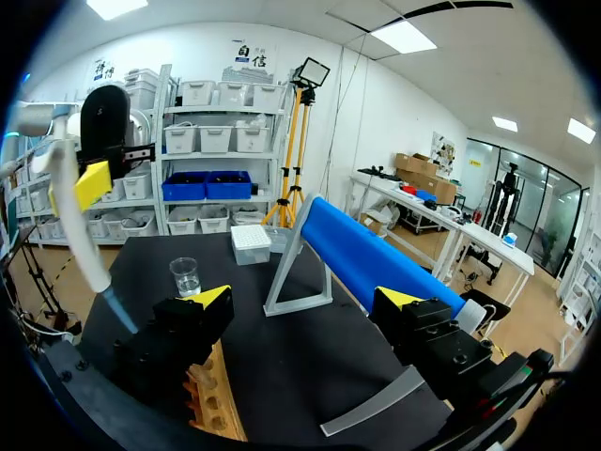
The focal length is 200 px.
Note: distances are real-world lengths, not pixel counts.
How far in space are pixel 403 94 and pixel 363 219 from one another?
7.876ft

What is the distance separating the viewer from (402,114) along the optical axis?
107.96 inches

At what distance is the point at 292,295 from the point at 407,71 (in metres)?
3.52

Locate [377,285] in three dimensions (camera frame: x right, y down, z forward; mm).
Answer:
(73, 66, 182)

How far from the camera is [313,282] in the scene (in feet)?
1.71

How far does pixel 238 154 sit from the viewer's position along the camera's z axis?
159.5cm

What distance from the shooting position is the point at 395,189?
1.97 metres

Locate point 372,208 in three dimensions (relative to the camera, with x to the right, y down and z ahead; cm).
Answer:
(113.2, -19.5, 318.1)

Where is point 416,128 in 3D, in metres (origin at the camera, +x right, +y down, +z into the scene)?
(2.077, -1.699, 2.972)

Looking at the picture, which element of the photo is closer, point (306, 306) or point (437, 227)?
point (306, 306)

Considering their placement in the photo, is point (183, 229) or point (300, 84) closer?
point (300, 84)

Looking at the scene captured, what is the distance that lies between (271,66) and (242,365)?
8.417 feet

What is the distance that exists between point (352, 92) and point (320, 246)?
278.6cm

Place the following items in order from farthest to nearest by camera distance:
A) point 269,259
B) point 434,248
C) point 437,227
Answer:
1. point 437,227
2. point 434,248
3. point 269,259

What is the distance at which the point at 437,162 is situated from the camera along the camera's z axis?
3492 millimetres

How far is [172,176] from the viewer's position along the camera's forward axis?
1727 mm

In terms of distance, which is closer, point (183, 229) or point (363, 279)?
point (363, 279)

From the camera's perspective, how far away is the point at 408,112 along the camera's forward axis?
2777mm

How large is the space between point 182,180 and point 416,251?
8.799 feet

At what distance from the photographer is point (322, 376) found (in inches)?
10.62

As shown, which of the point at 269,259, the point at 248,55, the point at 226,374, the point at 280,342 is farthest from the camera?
the point at 248,55

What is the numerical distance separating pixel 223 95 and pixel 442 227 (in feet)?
13.29

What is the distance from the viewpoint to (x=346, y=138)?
2.56m
